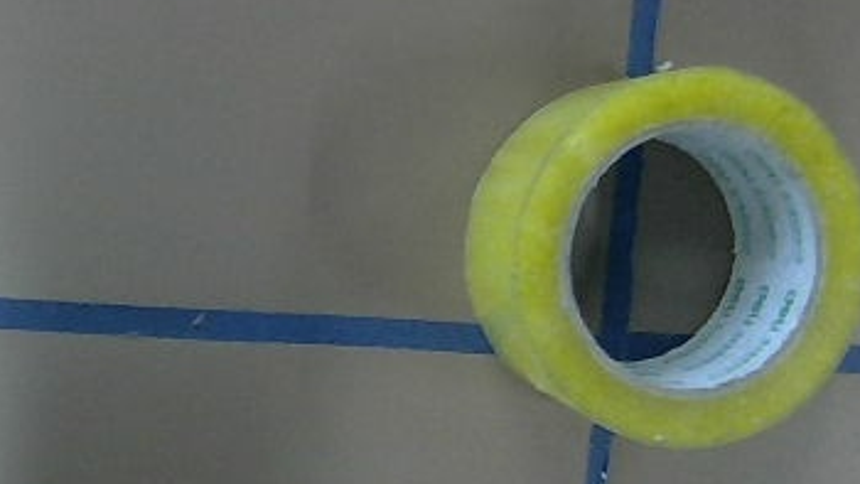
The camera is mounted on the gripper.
What is the distance between the camera and the translucent yellow packing-tape roll at x=777, y=337? Answer in a sentence. The image puts the translucent yellow packing-tape roll at x=777, y=337 at a depth of 13.6 in.
Jaw opening for the translucent yellow packing-tape roll at x=777, y=337? Answer in a sentence. A gripper closing on the translucent yellow packing-tape roll at x=777, y=337 needs an opening of about 4.6 in.
